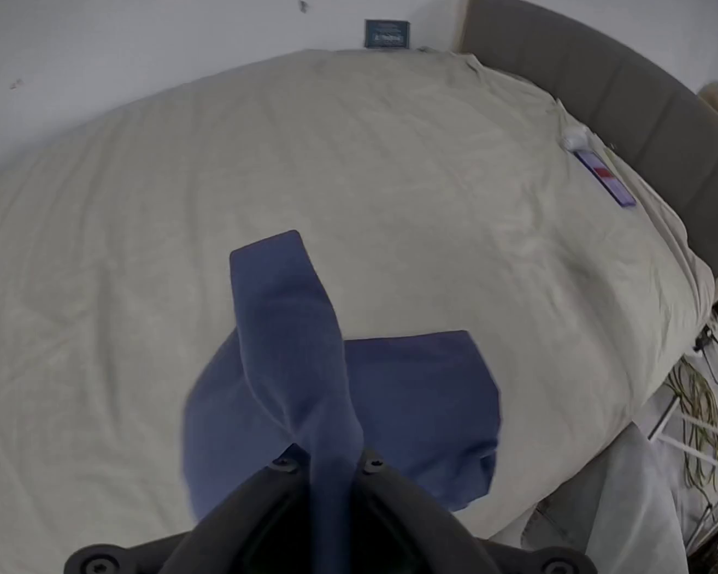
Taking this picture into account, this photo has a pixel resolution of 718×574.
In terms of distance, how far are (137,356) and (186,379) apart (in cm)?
6.5

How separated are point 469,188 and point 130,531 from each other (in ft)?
1.909

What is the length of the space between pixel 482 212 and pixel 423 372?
10.06 inches

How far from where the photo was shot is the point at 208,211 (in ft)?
1.206

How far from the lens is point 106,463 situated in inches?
7.52

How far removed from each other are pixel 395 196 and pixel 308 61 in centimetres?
67.2

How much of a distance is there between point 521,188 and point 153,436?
23.21 inches

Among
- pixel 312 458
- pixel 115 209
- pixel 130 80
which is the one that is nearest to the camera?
pixel 312 458

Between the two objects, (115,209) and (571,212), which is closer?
(115,209)

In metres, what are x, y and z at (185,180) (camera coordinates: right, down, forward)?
(-0.258, -0.167, 0.404)

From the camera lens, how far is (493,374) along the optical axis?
284mm

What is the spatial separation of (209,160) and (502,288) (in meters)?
0.464

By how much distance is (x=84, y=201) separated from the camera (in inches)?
14.91

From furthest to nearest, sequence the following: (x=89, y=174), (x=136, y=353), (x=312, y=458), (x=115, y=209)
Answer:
(x=89, y=174) > (x=115, y=209) > (x=136, y=353) > (x=312, y=458)

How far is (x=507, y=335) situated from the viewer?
309mm

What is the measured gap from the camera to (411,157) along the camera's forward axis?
0.462 meters

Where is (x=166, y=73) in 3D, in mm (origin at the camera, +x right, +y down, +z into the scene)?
(-595, -713, 718)

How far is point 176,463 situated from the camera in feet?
0.678

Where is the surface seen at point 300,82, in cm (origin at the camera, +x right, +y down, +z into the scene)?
(-13.1, -50.2, 64.2)

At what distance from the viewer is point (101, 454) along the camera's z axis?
0.636 feet

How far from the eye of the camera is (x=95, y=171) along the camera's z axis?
43.2 centimetres

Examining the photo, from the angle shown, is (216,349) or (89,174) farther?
(89,174)

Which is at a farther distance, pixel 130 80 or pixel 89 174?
pixel 130 80
